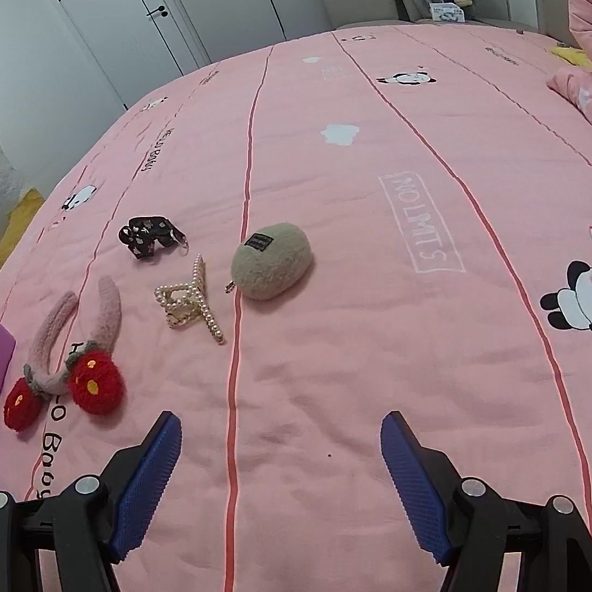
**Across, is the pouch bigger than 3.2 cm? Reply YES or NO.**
YES

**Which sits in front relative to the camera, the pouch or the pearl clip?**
The pouch

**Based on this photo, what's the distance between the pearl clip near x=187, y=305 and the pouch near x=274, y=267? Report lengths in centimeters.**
10.0 cm

